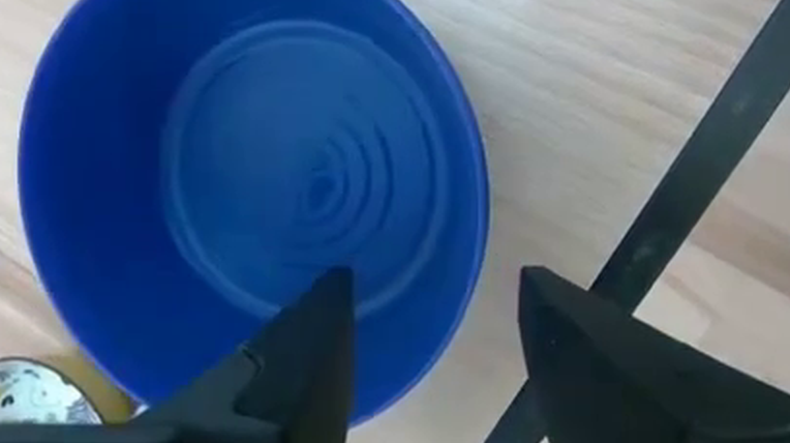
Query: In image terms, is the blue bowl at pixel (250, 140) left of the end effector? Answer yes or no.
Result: yes
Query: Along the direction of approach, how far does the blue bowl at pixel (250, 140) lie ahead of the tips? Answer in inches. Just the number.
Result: 2.1
